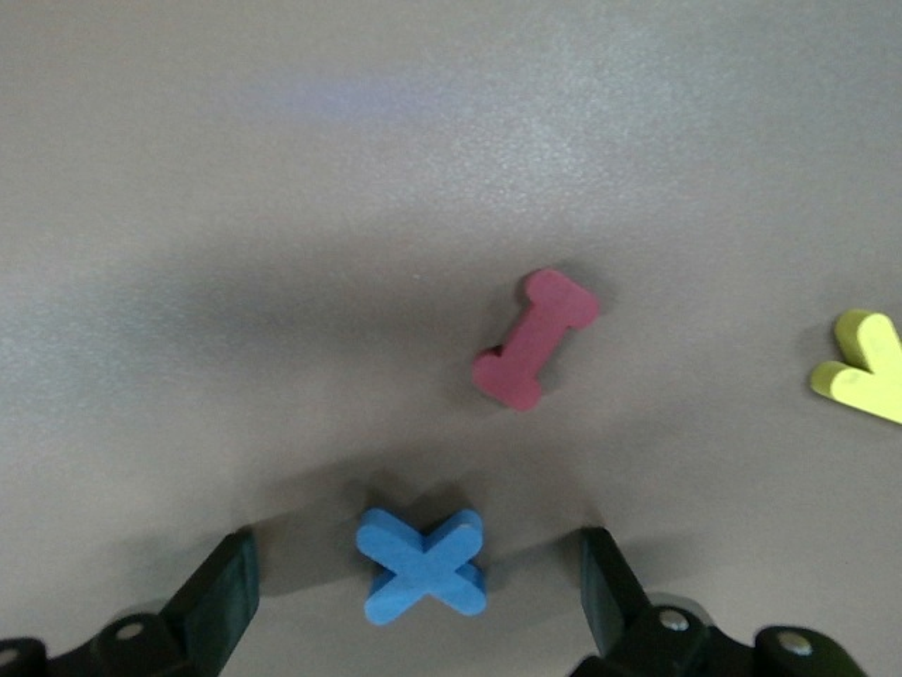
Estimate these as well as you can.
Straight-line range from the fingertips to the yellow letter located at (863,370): 12 cm.
